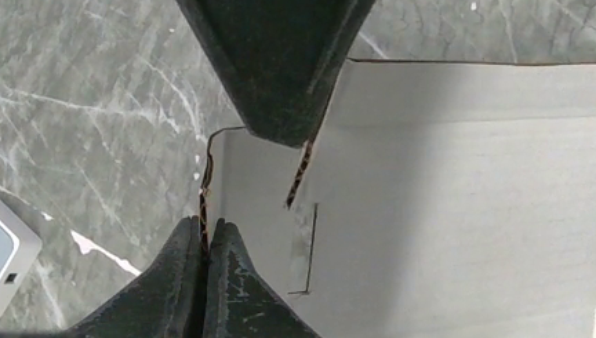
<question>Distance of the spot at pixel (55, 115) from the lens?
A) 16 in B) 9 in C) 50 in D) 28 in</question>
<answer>A)</answer>
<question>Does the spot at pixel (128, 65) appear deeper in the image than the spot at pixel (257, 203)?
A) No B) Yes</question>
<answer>B)</answer>
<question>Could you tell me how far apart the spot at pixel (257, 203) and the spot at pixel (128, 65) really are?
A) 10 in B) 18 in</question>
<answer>A)</answer>
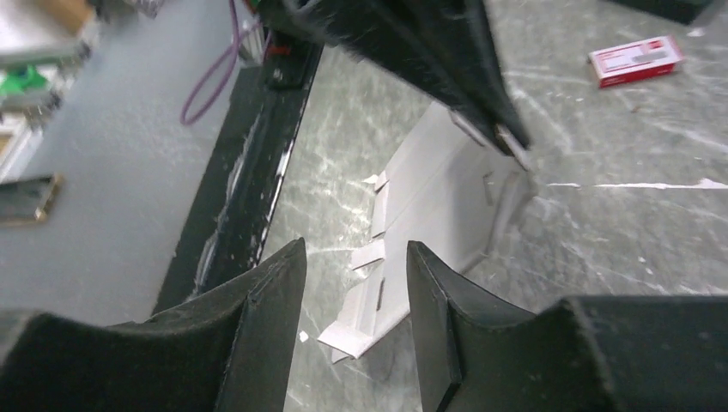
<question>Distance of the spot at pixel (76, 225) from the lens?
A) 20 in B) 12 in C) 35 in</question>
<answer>A)</answer>
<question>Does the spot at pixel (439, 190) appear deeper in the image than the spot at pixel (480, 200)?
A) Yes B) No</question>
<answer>A)</answer>
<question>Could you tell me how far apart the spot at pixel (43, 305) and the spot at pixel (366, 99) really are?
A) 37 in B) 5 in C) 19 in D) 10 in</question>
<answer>C)</answer>
